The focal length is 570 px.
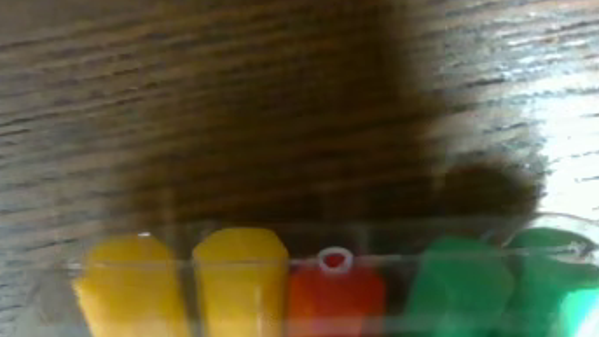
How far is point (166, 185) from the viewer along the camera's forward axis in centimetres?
7.6

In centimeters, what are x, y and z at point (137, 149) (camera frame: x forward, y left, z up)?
(7.3, 2.0, 0.2)

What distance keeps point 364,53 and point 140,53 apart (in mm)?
26

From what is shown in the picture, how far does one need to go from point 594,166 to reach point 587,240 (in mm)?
12

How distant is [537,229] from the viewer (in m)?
0.08

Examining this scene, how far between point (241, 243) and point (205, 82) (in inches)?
0.80

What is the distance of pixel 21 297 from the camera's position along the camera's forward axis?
84 mm

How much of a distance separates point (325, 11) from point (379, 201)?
2.7 centimetres

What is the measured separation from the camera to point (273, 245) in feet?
0.24

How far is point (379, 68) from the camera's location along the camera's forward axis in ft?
0.23

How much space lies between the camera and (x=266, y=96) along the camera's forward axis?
7.0cm

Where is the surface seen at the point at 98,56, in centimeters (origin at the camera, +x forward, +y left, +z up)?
(6.7, 2.3, 1.3)

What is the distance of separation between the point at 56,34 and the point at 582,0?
0.06 metres

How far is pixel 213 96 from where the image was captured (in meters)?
0.07

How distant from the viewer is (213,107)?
0.07m

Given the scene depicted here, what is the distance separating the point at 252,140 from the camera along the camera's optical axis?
73mm

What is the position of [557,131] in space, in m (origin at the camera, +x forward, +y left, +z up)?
(0.074, -0.035, 0.005)
